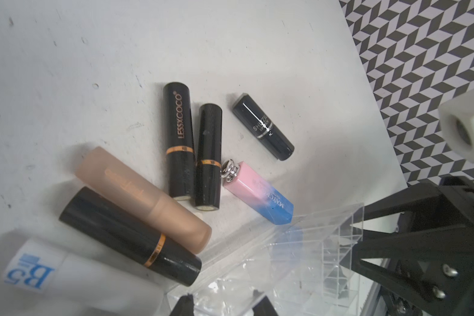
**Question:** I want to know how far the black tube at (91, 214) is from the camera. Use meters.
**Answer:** 0.106 meters

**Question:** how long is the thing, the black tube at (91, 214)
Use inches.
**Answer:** 3.3 inches

